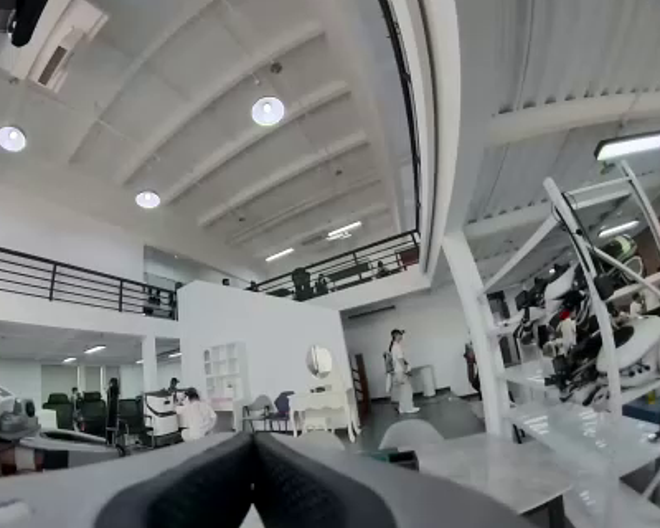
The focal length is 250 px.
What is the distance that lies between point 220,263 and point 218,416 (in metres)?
5.28

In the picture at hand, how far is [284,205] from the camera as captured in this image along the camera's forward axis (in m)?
7.94

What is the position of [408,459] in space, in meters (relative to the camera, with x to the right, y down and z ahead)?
(0.283, 0.582, 0.652)

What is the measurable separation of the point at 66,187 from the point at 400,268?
27.005 ft

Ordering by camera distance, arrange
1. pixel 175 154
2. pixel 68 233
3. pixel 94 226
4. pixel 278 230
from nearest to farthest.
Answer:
pixel 68 233, pixel 94 226, pixel 175 154, pixel 278 230

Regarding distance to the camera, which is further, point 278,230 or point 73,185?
point 278,230

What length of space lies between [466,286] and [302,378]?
2.95 m

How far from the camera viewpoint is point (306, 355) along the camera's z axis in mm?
4253

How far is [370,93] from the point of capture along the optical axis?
426.4 cm

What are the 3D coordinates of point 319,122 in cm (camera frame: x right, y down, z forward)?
(-11.8, -343.6, 595.9)

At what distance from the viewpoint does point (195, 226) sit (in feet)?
24.01

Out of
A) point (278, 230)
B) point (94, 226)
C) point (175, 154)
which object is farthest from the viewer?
point (278, 230)

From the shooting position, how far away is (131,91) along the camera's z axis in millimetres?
3488

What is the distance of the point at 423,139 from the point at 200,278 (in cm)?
733.7

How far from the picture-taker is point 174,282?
6.25m

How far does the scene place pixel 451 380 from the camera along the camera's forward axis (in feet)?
18.64

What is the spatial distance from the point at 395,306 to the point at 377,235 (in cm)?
361.2

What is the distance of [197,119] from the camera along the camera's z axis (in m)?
4.75

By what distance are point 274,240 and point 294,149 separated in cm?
387.6

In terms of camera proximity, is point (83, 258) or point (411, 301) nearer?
point (83, 258)

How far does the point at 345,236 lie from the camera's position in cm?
958.7

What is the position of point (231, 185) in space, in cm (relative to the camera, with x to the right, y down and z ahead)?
(-268.4, -233.7, 675.9)

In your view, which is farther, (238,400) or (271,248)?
(271,248)
